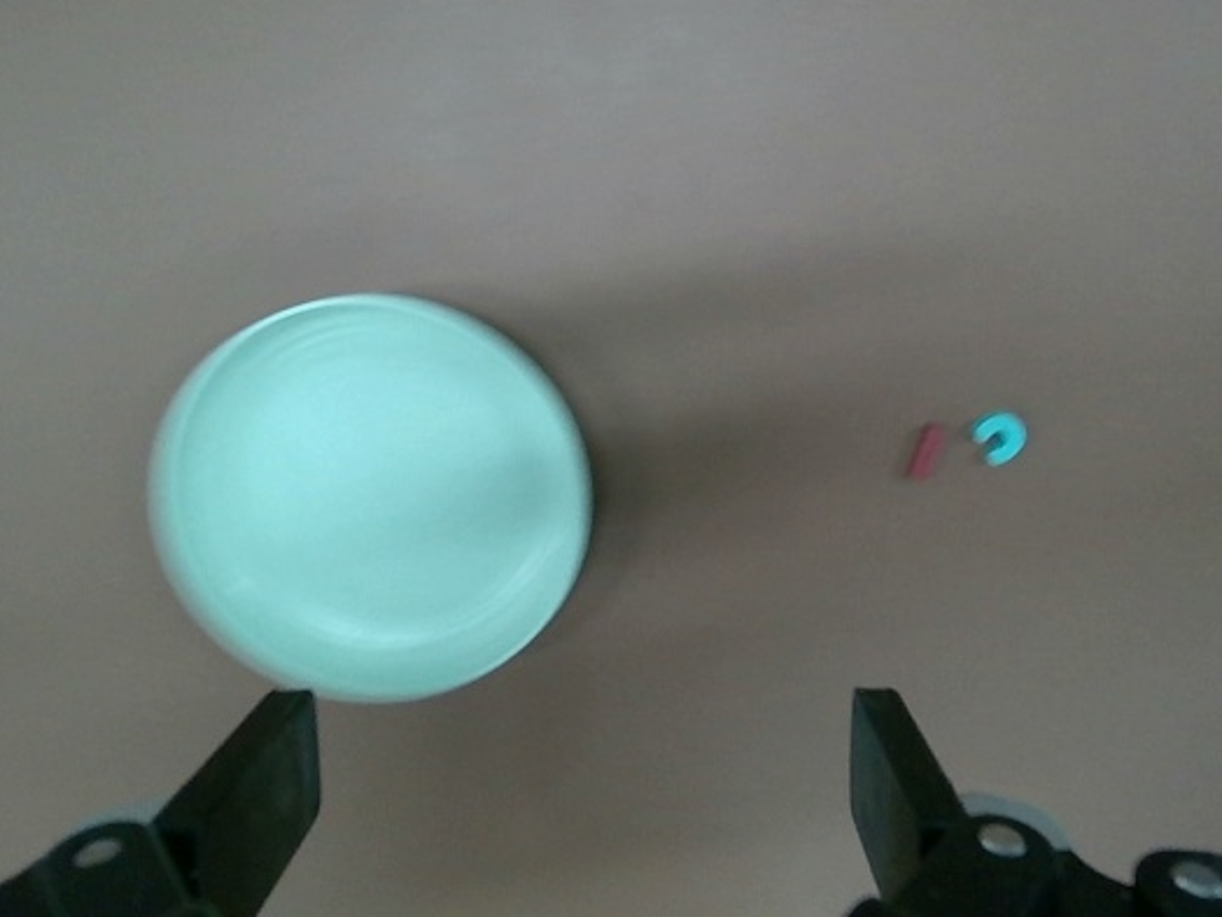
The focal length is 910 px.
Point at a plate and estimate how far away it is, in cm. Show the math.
Position in the image: (369, 467)
Endpoints: (370, 295), (370, 701)
Size in the image = 701 - 295 = 406 px
True size ≈ 20.0 cm
Distance from the camera = focal length · true size / size in the image = 910 · 20.0 / 406 = 44.8 cm
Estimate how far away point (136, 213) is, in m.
0.416
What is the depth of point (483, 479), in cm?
44.0
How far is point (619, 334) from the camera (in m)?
0.436
